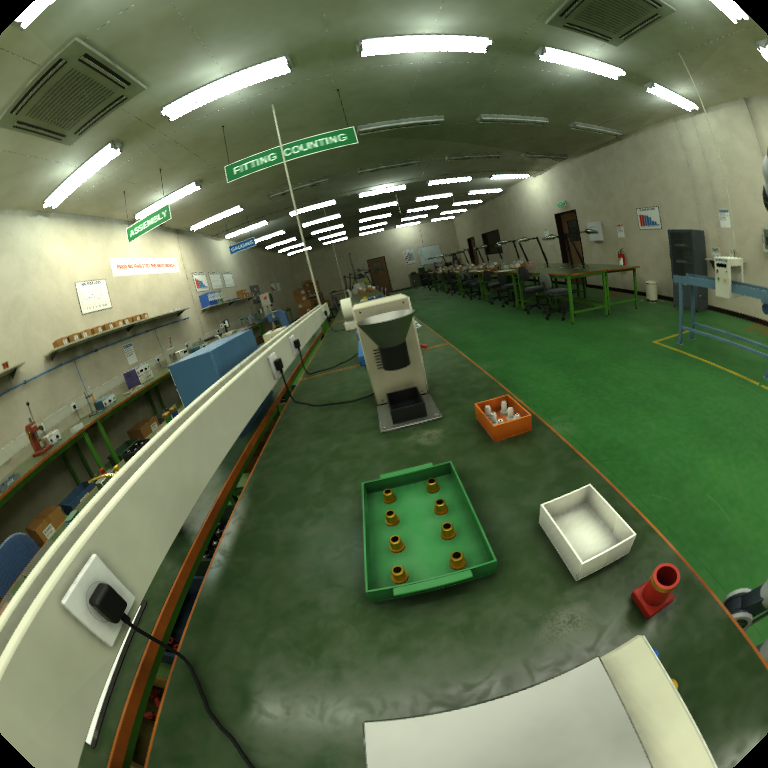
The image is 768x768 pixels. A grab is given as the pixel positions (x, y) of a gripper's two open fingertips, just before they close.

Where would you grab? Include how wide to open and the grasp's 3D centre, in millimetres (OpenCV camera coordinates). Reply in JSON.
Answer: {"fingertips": [[640, 568], [673, 614]], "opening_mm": 80, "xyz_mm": [310, 235, 201]}

